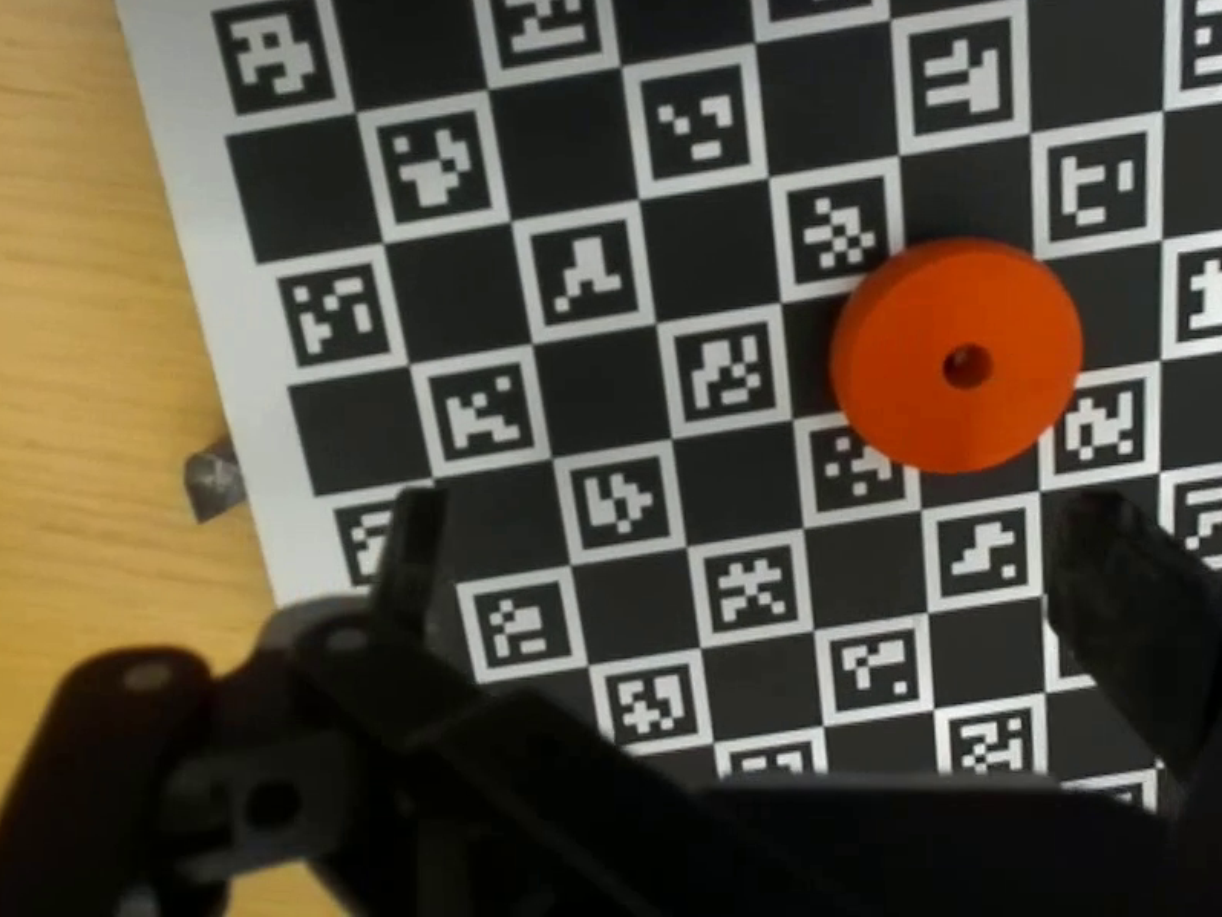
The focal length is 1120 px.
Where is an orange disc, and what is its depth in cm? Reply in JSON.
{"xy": [959, 340], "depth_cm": 17.0}
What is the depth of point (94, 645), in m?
0.22
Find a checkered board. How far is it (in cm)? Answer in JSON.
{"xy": [578, 95], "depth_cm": 16.8}
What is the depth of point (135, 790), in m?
0.09
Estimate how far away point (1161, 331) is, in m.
0.18
